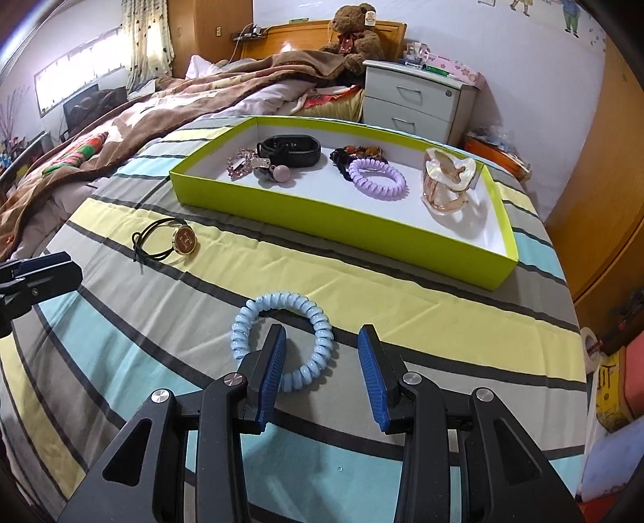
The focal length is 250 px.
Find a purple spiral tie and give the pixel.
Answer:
(376, 179)

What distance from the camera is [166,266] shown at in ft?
0.50

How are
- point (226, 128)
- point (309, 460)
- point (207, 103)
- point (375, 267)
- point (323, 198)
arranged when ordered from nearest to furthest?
1. point (309, 460)
2. point (375, 267)
3. point (323, 198)
4. point (226, 128)
5. point (207, 103)

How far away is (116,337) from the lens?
0.380 feet

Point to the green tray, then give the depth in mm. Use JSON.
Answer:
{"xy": [334, 219], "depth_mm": 151}

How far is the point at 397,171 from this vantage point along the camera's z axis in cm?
21.4

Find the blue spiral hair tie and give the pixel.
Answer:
(323, 334)

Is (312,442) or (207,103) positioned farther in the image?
(207,103)

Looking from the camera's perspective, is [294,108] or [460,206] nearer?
[460,206]

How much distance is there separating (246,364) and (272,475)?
57mm

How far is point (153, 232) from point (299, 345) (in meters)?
0.16

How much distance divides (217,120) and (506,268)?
0.46 meters

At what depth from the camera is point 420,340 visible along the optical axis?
12.6 centimetres

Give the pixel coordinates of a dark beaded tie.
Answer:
(356,155)

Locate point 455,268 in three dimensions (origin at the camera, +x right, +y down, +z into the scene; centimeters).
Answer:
(8.7, -0.2, 14.3)

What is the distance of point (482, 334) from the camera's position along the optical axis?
12.6cm

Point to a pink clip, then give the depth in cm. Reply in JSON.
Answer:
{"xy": [240, 163], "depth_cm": 23.6}

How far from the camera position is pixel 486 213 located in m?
0.19

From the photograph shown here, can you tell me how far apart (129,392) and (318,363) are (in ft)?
0.36

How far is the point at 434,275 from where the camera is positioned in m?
0.15

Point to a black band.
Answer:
(290, 151)

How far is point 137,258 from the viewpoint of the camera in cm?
15.7

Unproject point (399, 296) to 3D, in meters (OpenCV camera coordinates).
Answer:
(0.047, 0.015, 0.143)
